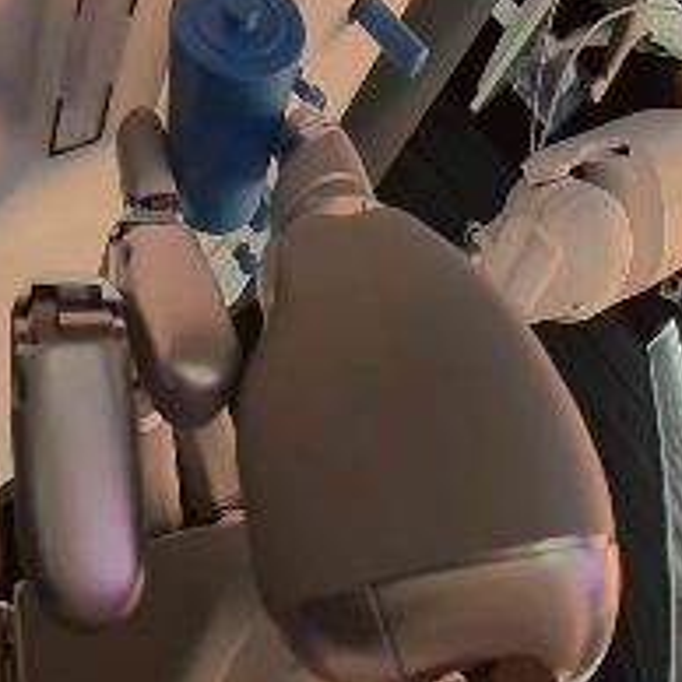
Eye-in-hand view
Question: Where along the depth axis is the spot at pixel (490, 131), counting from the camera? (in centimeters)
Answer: 243.8 centimeters

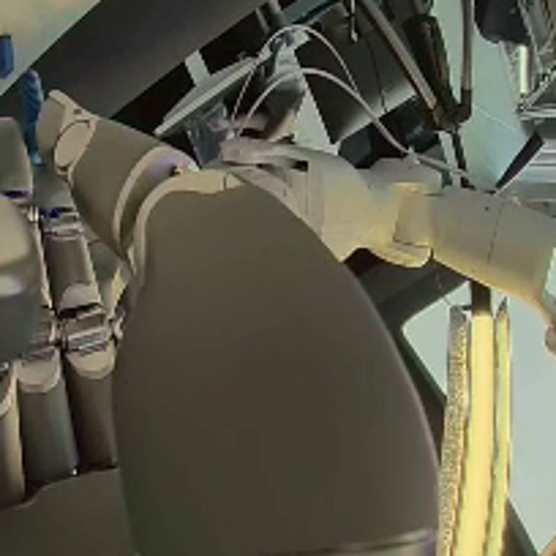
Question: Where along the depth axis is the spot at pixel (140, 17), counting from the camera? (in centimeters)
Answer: 31.4 centimeters

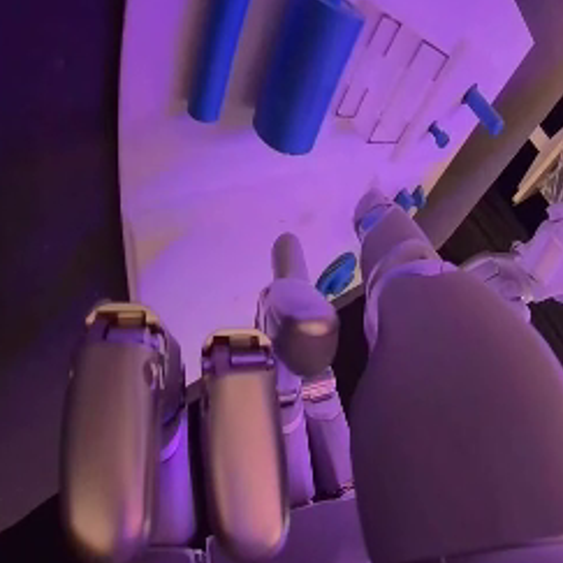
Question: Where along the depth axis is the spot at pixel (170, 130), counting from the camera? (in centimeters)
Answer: 13.4 centimeters

